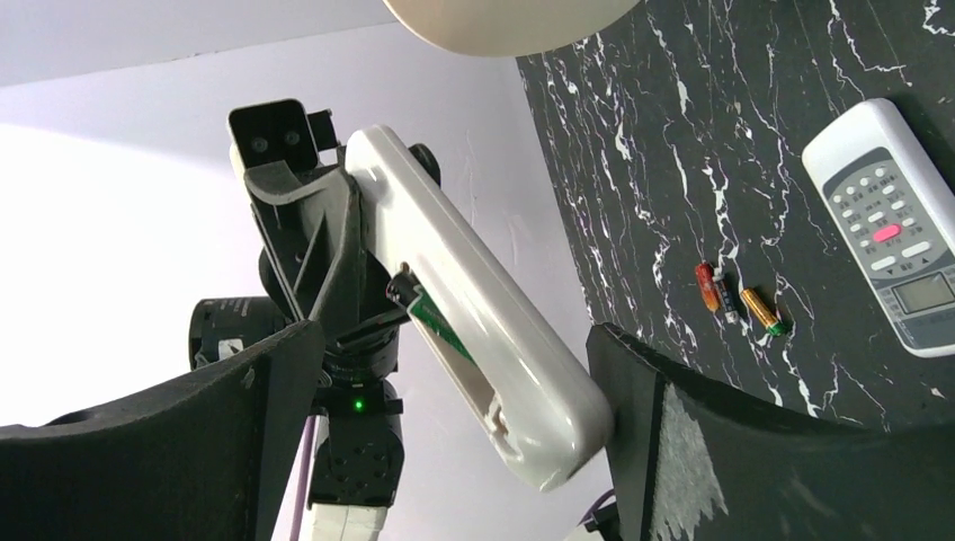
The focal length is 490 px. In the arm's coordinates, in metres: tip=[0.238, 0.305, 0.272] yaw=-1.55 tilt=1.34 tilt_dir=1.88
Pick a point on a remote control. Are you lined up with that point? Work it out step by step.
Remote control: pixel (873, 174)
Where the gripper would land if lowered straight down: (452, 333)
Offset right in the picture ≈ -0.050 m, after correcting for the viewing angle (in raw pixels, the point is right of the landing spot)
Offset up in the picture ≈ -0.065 m, after correcting for the viewing angle (in raw pixels, the point is above the landing spot)
Picture right, in the arm's axes = (cos(yaw), sin(yaw)) = (cos(-1.55), sin(-1.55)) = (0.021, -1.000)
Picture up, in the arm's axes = (-sin(yaw), cos(yaw)) = (1.000, 0.021)
Move = offset right · picture right + offset up · picture up = -0.050 · (0.021, -1.000) + (-0.065) · (1.000, 0.021) = (-0.066, 0.049) m
New position = tip + move = (0.238, 0.305) + (-0.066, 0.049) = (0.172, 0.354) m
Distance to move = √((-0.066)² + 0.049²) = 0.082 m
Lined up (within 0.02 m)? 0.082 ≥ 0.02, so no
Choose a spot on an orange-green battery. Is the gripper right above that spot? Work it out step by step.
Orange-green battery: pixel (770, 321)
Where the gripper would land if lowered straight down: (452, 333)
Offset right in the picture ≈ -0.013 m, after correcting for the viewing angle (in raw pixels, the point is right of the landing spot)
Offset up in the picture ≈ -0.204 m, after correcting for the viewing angle (in raw pixels, the point is above the landing spot)
Picture right, in the arm's axes = (cos(yaw), sin(yaw)) = (cos(-1.55), sin(-1.55)) = (0.021, -1.000)
Picture up, in the arm's axes = (-sin(yaw), cos(yaw)) = (1.000, 0.021)
Move = offset right · picture right + offset up · picture up = -0.013 · (0.021, -1.000) + (-0.204) · (1.000, 0.021) = (-0.204, 0.009) m
New position = tip + move = (0.238, 0.305) + (-0.204, 0.009) = (0.034, 0.314) m
Distance to move = √((-0.204)² + 0.009²) = 0.204 m
Lined up (within 0.02 m)? 0.204 ≥ 0.02, so no
